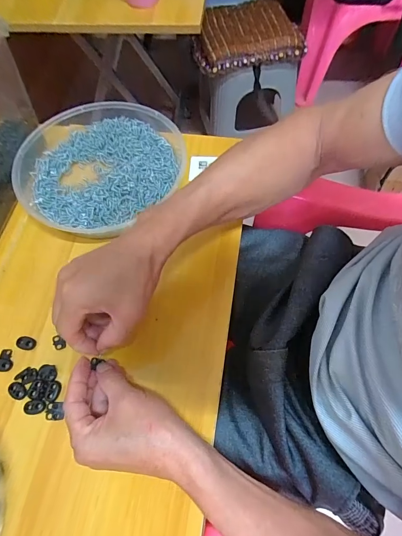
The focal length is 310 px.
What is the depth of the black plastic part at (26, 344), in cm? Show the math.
Edge pixels: (15, 343), (36, 343)
Real size ~ 2.4 cm
Size in the image = 36 - 15 = 21 px
Distance from the camera = focal length * real size / size in the image = 310 * 2.4 / 21 = 35.4 cm
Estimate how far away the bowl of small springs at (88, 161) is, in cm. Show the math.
Edge pixels: (11, 169), (184, 169)
Real size ~ 24.1 cm
Size in the image = 184 - 11 = 173 px
Distance from the camera = focal length * real size / size in the image = 310 * 24.1 / 173 = 43.2 cm
